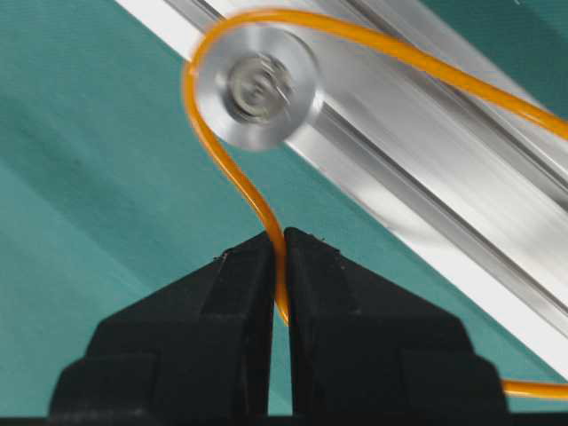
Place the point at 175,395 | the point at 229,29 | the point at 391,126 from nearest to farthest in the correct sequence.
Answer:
the point at 175,395 → the point at 229,29 → the point at 391,126

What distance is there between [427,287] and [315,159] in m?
0.074

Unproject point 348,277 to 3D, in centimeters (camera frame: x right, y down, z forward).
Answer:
(1.3, 1.0, 10.7)

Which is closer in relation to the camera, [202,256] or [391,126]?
[391,126]

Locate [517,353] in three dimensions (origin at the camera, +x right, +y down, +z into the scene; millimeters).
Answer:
(93, 52, 226)

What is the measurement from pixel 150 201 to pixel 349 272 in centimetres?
14.3

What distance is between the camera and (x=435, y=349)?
0.076m

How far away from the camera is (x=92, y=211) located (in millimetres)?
241

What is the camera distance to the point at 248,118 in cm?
15.4

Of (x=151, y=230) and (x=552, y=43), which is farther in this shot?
(x=151, y=230)

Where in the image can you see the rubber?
(233,178)

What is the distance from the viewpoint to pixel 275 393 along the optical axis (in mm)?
250

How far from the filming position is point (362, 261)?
22.7 centimetres

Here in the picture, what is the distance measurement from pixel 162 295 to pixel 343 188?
0.359 ft

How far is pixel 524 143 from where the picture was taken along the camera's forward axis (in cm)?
18.2

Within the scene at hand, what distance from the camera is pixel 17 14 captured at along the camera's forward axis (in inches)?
8.77

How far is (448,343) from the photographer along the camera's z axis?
0.077m

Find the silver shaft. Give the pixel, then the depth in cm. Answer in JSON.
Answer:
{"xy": [258, 86], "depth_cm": 15.1}

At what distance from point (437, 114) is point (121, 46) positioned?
0.121 m
